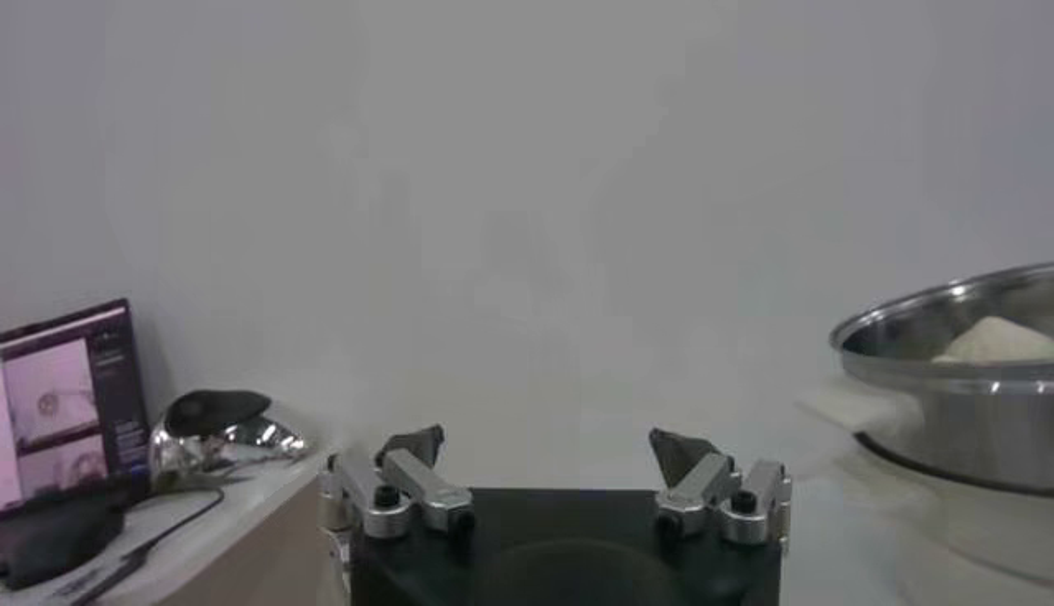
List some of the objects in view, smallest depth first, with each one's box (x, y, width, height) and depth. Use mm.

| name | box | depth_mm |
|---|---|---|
| shiny silver object | [830, 263, 224, 233] | 293 |
| metal steamer pot | [797, 263, 257, 343] | 317 |
| black computer mouse | [5, 502, 120, 88] | 488 |
| black computer mouse | [165, 390, 107, 48] | 654 |
| shiny silver object | [150, 402, 163, 87] | 664 |
| laptop | [0, 300, 150, 268] | 711 |

